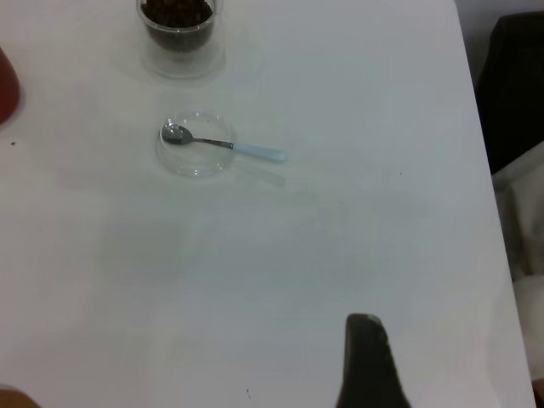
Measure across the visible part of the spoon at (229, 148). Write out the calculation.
Physical span ≈ 13.5 cm
Edge pixels: (160, 130), (282, 162)
Span in the image = √((282 − 160)² + (162 − 130)²) = 126 px
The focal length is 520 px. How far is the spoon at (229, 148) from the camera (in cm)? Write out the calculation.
Depth = focal length × physical span / span in the image = 520 × 13.5 / 126 = 55.7 cm
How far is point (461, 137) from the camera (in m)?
0.60
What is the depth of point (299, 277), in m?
0.49
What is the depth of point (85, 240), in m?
0.49
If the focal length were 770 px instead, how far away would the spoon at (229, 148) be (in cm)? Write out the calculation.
Depth = focal length × physical span / span in the image = 770 × 13.5 / 126 = 82.5 cm
